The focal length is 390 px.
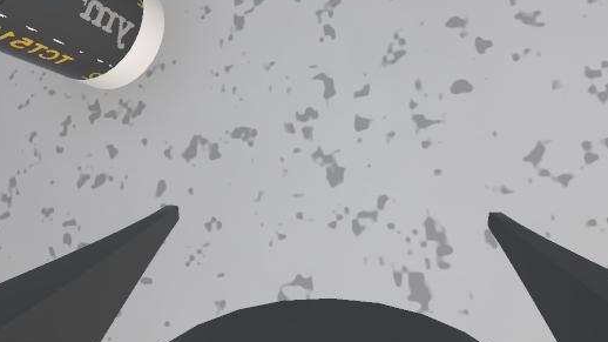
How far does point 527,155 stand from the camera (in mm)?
141

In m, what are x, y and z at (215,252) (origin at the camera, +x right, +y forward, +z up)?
(-0.039, 0.177, -0.036)

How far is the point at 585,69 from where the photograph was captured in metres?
0.14

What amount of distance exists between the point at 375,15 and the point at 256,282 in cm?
12.5

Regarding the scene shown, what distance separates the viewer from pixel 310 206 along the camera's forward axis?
16.6 centimetres

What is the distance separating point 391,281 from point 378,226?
0.02 meters

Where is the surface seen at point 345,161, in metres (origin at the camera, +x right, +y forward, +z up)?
(0.018, 0.163, 0.004)

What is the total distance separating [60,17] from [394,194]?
0.15m

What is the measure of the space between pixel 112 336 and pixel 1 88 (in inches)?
6.09

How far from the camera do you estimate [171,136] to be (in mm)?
191

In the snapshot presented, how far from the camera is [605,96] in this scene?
5.31 inches

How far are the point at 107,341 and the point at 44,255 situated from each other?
0.188 feet

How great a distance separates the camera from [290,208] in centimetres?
16.8

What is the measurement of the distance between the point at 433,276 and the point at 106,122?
6.83 inches

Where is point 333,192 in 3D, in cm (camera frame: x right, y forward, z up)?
(1.3, 16.3, -0.9)

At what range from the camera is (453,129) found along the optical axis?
0.15m

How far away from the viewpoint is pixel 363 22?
16.7 cm

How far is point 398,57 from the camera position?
16.0 centimetres
